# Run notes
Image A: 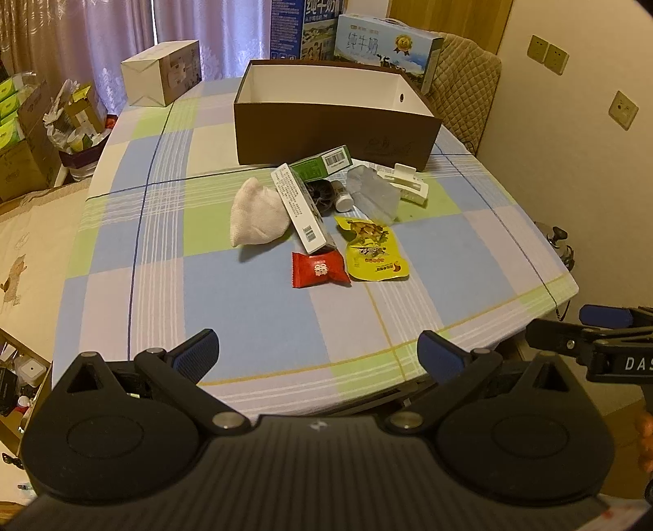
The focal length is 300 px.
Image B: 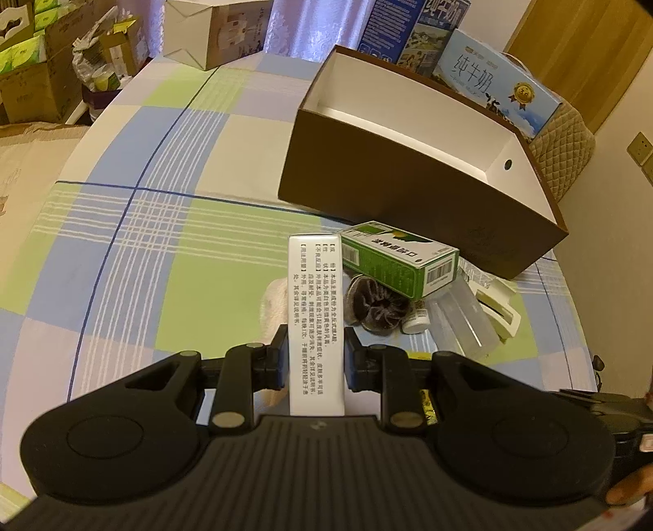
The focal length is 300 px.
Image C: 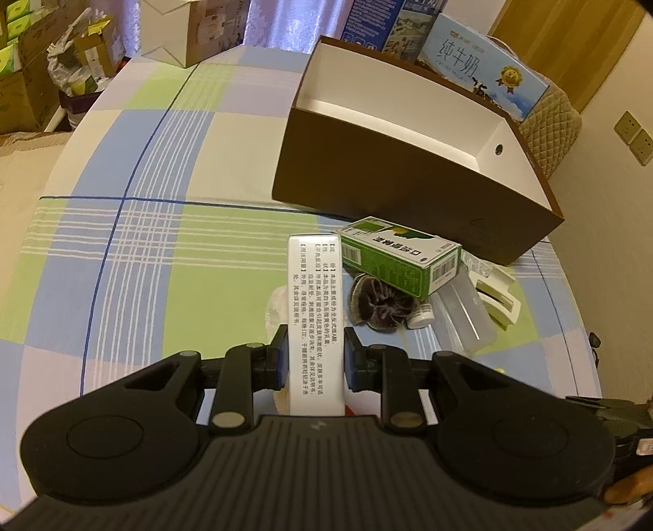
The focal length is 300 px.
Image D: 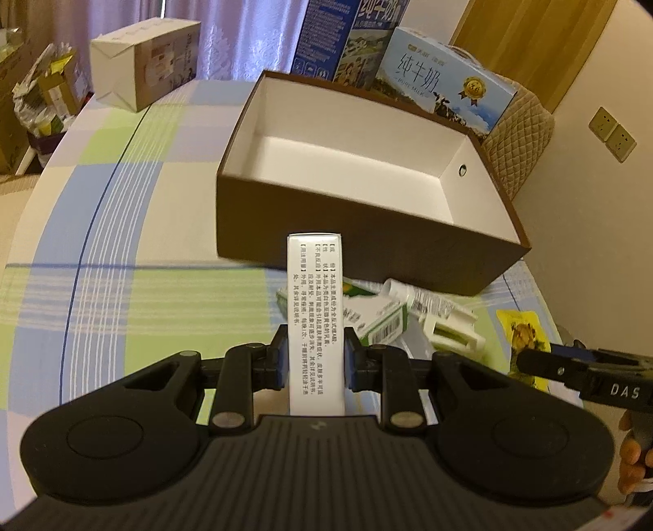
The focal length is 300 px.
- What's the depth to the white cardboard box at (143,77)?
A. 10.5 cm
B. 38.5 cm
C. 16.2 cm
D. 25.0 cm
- B
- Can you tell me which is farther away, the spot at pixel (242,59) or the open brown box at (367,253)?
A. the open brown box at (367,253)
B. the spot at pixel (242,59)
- B
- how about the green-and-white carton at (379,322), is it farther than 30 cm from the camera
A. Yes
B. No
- B
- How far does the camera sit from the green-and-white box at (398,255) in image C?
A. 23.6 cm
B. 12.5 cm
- A
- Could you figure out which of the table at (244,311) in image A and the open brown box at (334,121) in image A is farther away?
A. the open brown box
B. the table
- A
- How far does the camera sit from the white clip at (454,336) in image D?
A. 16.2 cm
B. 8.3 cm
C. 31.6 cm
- C
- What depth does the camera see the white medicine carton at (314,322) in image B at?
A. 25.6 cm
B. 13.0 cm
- B
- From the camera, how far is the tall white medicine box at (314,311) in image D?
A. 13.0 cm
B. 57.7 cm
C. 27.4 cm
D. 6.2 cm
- A
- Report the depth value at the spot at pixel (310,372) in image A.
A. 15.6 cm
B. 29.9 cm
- B
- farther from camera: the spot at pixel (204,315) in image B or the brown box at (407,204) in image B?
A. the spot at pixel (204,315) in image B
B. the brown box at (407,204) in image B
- B
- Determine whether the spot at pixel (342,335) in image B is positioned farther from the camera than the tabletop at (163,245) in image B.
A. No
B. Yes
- A
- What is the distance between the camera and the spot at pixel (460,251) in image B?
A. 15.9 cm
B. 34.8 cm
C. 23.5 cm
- B
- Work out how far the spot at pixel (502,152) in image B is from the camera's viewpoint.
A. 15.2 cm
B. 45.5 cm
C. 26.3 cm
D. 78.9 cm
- B
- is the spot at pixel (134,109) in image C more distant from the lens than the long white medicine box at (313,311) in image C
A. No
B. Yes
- B
